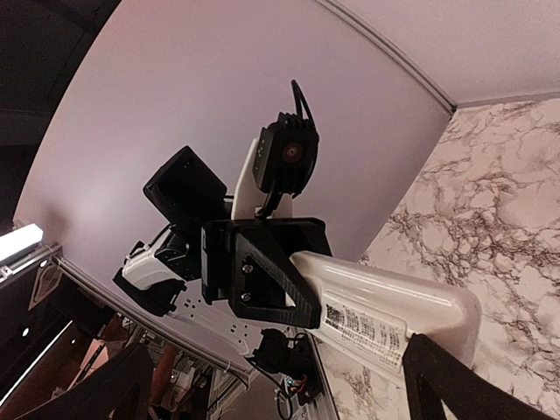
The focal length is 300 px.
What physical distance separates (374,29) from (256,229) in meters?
0.75

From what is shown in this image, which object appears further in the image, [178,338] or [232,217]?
[178,338]

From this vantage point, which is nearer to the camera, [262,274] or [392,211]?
[262,274]

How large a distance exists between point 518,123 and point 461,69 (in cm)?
22.0

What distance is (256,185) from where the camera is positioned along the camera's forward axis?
0.687 ft

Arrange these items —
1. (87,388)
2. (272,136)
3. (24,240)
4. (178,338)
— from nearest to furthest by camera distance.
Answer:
1. (87,388)
2. (272,136)
3. (24,240)
4. (178,338)

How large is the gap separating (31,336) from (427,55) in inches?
217.76

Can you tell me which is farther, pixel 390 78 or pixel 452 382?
pixel 390 78

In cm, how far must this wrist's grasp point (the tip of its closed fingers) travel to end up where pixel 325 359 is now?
58.8

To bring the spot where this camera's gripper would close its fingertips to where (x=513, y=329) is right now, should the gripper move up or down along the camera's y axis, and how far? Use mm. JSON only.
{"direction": "down", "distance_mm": 100}

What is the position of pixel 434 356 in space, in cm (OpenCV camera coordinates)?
(4.9, 4.5, 7.5)

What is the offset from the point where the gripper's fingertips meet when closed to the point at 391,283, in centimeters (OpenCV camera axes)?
(4.6, -2.0, 2.1)

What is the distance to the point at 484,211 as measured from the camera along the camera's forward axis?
433 millimetres

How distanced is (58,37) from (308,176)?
3.37 m

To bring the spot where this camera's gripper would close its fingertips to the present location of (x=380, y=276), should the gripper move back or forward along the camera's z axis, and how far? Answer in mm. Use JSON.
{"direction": "forward", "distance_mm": 28}

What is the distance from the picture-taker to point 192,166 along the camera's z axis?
0.27 metres

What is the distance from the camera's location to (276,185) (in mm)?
208

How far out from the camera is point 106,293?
785 millimetres

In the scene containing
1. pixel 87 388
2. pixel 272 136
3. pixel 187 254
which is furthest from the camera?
pixel 187 254

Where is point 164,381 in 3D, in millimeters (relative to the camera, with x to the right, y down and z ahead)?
(-574, 911, 1340)

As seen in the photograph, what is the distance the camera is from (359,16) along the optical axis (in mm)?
673

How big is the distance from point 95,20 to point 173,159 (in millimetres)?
3599

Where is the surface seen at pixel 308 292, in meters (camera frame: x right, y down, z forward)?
(0.019, 0.046, 0.160)

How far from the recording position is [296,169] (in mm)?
206

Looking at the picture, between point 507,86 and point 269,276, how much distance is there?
2.202ft

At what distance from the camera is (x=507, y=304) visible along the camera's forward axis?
11.78 inches

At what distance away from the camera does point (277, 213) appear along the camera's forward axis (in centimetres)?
23.6
